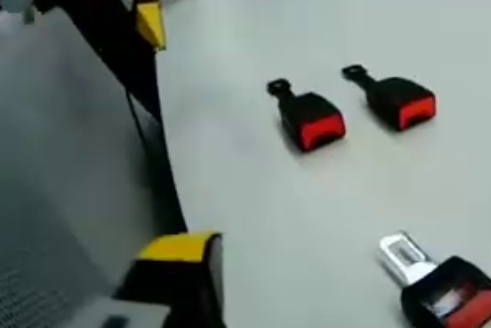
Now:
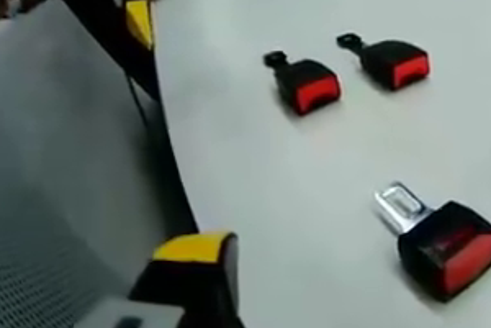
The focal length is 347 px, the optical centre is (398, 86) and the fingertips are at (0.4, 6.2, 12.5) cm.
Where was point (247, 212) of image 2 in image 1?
[249, 248]
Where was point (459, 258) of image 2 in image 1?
[460, 312]
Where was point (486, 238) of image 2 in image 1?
[487, 294]
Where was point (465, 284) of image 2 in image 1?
out of view
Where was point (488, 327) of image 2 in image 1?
out of view
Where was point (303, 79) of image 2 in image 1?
[308, 115]
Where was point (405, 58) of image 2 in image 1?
[411, 98]
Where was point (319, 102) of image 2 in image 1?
[324, 140]
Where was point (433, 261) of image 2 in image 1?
[435, 315]
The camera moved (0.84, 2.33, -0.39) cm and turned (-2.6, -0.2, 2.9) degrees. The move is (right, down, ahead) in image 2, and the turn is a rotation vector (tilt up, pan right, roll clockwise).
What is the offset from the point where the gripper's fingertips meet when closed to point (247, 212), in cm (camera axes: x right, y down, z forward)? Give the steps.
Match in image 1: (249, 248)
Lens distortion: too large to triangulate
Estimated depth ≈ 22.8 cm
Right of the camera ≈ -11.2 cm
Down from the camera ≈ 9.3 cm
Offset = (right, down, depth) - fingertips = (-11.2, 9.3, 22.8) - (0.4, 6.2, 12.5) = (-11.6, 3.1, 10.3) cm
Between the fingers? no
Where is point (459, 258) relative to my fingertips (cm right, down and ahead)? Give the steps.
Match in image 1: (460, 312)
Lens distortion: too large to triangulate
Estimated depth ≈ 16.5 cm
Right of the camera ≈ 3.2 cm
Down from the camera ≈ 9.0 cm
Offset = (right, down, depth) - fingertips = (3.2, 9.0, 16.5) - (0.4, 6.2, 12.5) = (2.8, 2.8, 4.0) cm
Between the fingers? no
